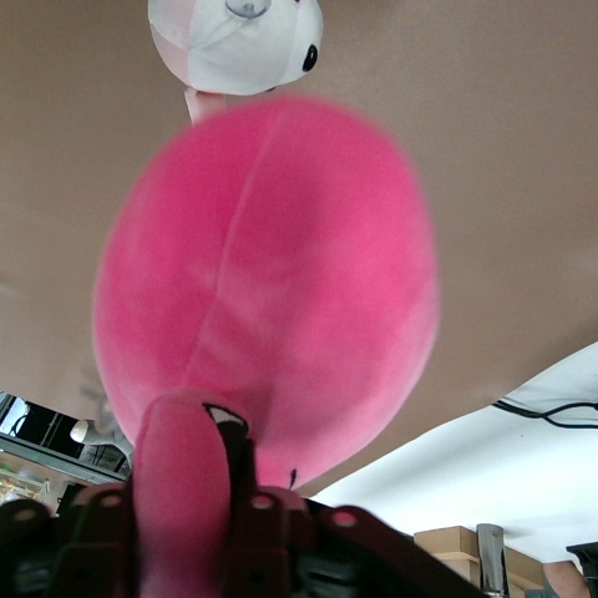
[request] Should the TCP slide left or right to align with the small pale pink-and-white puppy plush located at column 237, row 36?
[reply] Right
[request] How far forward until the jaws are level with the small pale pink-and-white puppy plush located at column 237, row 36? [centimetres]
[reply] About 14.2 centimetres
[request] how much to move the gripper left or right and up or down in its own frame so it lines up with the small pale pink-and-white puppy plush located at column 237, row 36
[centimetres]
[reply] 1.6 centimetres to the right, 21.1 centimetres up
